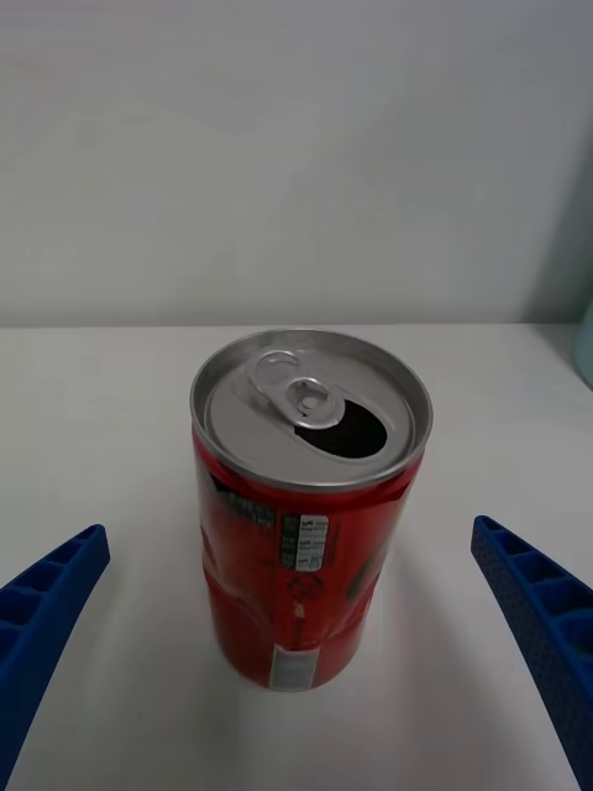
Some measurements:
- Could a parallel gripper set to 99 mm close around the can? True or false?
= True.
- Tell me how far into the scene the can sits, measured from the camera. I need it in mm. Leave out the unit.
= 92
